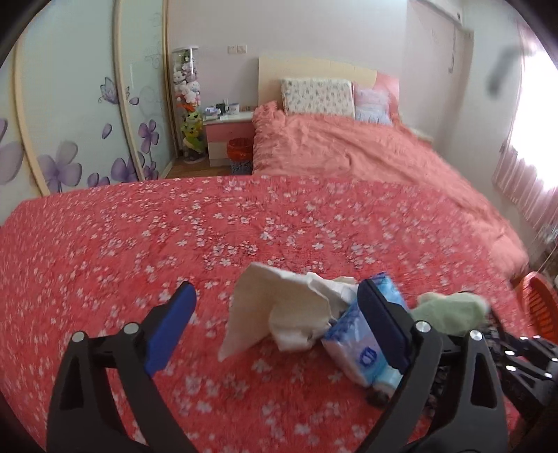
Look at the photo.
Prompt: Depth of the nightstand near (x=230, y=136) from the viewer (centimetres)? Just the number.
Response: 166.6

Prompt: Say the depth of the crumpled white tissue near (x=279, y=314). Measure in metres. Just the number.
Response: 0.127

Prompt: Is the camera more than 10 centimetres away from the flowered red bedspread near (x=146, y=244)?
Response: Yes.

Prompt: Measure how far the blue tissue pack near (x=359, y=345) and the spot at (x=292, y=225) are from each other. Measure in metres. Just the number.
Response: 0.158

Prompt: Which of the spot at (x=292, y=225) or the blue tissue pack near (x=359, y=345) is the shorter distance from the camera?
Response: blue tissue pack near (x=359, y=345)

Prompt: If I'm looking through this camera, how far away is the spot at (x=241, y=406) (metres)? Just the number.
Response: 0.109

